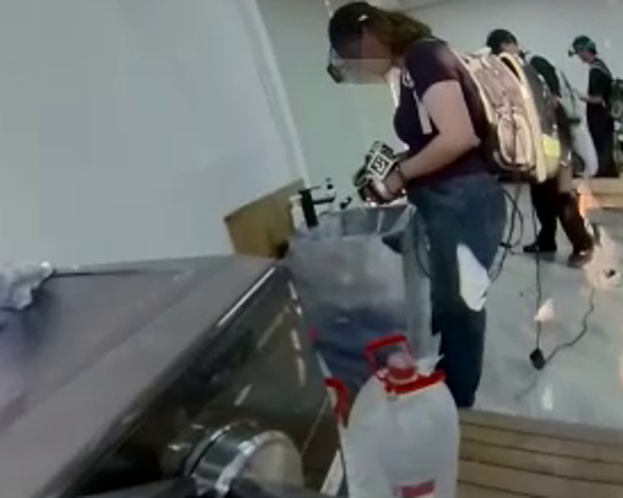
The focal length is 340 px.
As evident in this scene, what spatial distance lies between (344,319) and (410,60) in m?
0.953

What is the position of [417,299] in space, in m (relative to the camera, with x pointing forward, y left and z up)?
(1.329, -0.408, -0.182)

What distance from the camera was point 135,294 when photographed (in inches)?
6.42

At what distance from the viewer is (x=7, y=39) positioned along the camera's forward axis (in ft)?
1.874

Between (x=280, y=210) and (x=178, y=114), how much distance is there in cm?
60.5

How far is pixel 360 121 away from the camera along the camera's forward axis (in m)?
3.076

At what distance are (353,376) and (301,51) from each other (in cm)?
203.6

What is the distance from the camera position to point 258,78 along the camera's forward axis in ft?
4.968

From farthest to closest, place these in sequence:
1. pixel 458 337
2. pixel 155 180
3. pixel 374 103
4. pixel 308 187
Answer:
pixel 374 103
pixel 308 187
pixel 458 337
pixel 155 180

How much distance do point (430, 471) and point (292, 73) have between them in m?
2.127

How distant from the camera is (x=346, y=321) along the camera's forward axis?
141.3cm

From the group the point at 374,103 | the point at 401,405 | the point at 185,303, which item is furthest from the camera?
the point at 374,103

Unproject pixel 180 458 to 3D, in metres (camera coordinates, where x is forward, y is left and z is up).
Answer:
(0.097, 0.042, -0.072)

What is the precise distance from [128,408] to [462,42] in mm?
5298

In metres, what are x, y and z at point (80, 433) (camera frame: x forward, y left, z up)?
(0.082, 0.072, -0.058)

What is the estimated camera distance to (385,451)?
0.671 metres

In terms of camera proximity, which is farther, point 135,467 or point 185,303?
point 185,303

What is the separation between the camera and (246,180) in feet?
4.485

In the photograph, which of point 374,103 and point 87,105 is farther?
point 374,103

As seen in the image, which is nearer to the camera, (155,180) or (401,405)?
(401,405)

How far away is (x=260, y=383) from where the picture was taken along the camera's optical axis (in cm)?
13.6

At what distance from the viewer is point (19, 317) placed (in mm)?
195

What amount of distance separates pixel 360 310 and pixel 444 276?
0.350 metres
